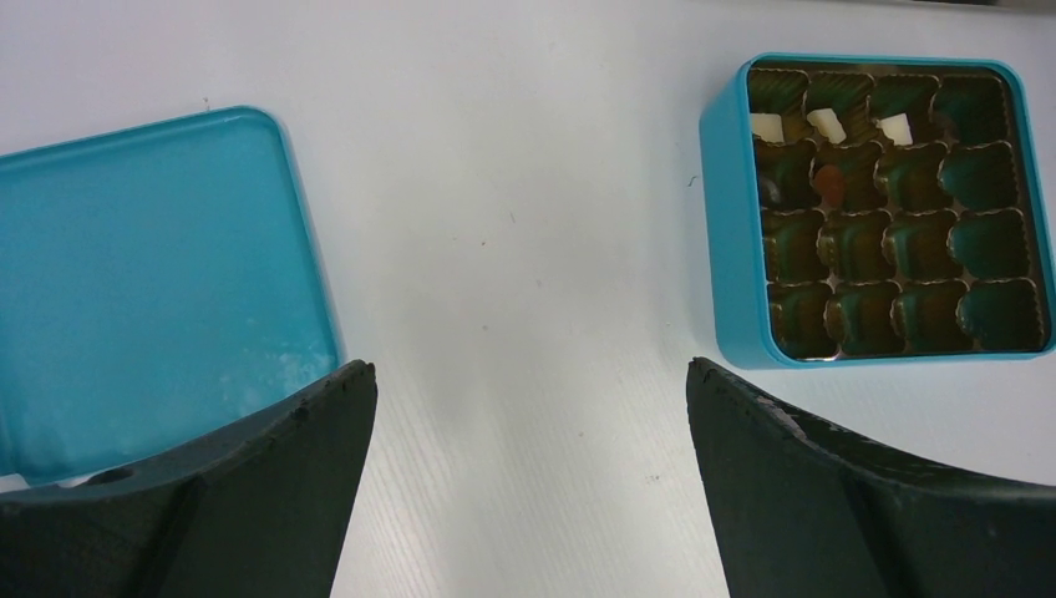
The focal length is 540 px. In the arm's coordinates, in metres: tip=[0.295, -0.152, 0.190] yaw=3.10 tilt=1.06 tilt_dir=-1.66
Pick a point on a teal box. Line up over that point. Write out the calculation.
Teal box: at (730, 224)
Going straight down, the gripper lands at: (506, 382)
Gap right in the image ≈ 0.131 m
Gap up in the image ≈ 0.091 m
Image right, in the arm's axes = (cos(yaw), sin(yaw)) = (cos(3.10), sin(3.10)) = (-0.999, 0.042)
Image up, in the arm's axes = (-sin(yaw), cos(yaw)) = (-0.042, -0.999)
Move = gap right * image right + gap up * image up = 0.131 * (-0.999, 0.042) + 0.091 * (-0.042, -0.999) = (-0.135, -0.085) m
Goal = tip + move = (0.295, -0.152) + (-0.135, -0.085) = (0.160, -0.237) m
Distance to move = sqrt((-0.135)^2 + (-0.085)^2) = 0.160 m
Already lined up (within 0.02 m)? 0.160 >= 0.02, so no
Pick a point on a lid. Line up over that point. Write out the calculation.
Lid: at (136, 274)
Going straight down, the gripper lands at: (506, 382)
Gap right in the image ≈ -0.216 m
Gap up in the image ≈ 0.062 m
Image right, in the arm's axes = (cos(yaw), sin(yaw)) = (cos(3.10), sin(3.10)) = (-0.999, 0.042)
Image up, in the arm's axes = (-sin(yaw), cos(yaw)) = (-0.042, -0.999)
Move = gap right * image right + gap up * image up = -0.216 * (-0.999, 0.042) + 0.062 * (-0.042, -0.999) = (0.213, -0.071) m
Goal = tip + move = (0.295, -0.152) + (0.213, -0.071) = (0.508, -0.223) m
Distance to move = sqrt(0.213^2 + (-0.071)^2) = 0.225 m
Already lined up (within 0.02 m)? 0.225 >= 0.02, so no
